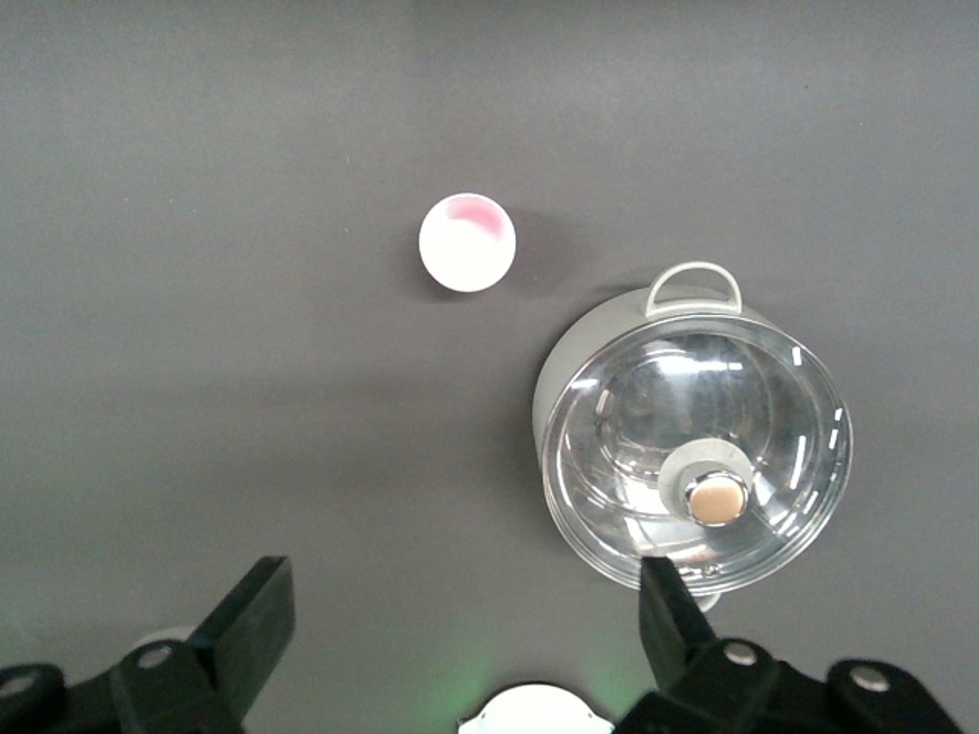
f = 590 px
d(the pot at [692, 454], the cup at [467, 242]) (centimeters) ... 25.4
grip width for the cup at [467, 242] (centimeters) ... 8.1
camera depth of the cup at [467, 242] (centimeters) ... 51.3
